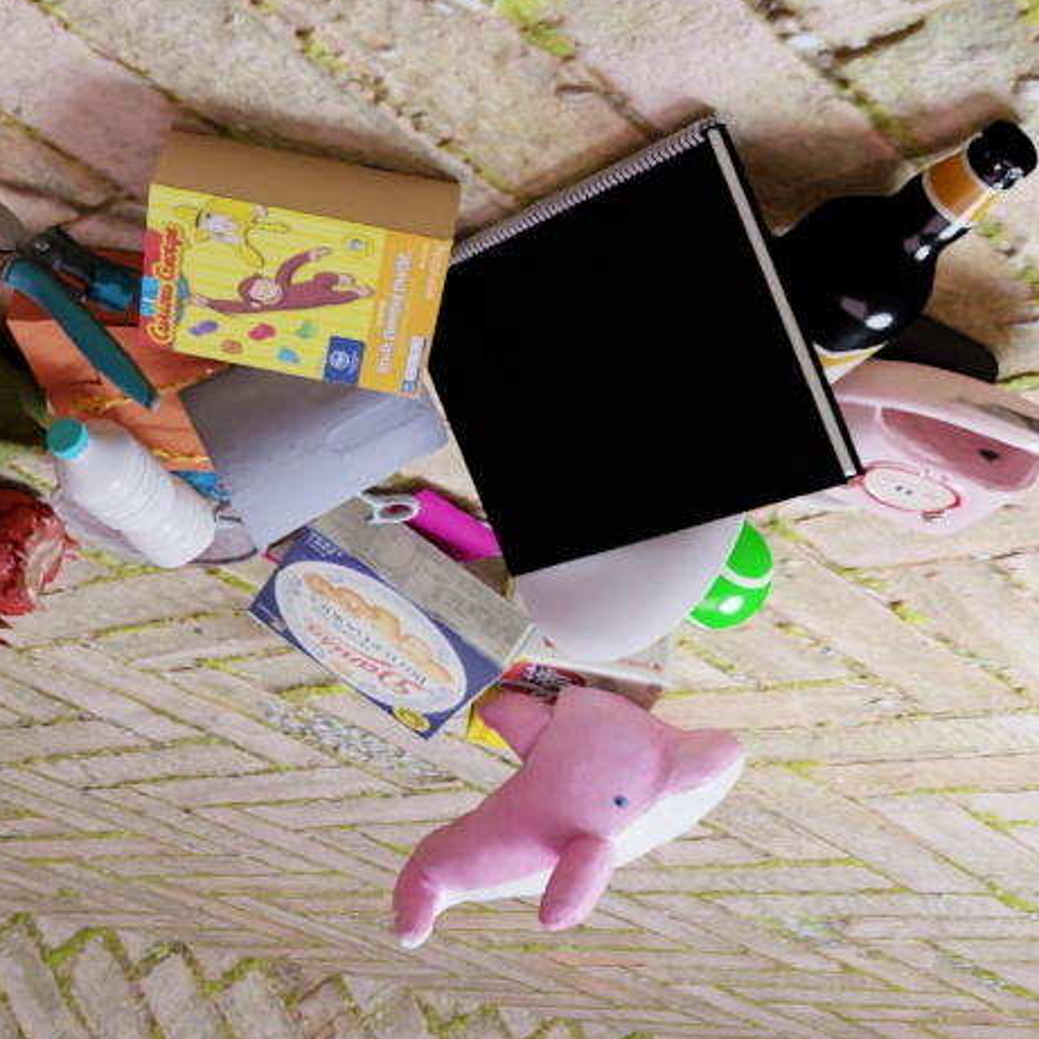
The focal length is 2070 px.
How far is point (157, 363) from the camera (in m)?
1.025
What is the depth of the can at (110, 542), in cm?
121.7
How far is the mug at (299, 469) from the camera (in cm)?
99.0
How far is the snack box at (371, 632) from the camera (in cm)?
125.2
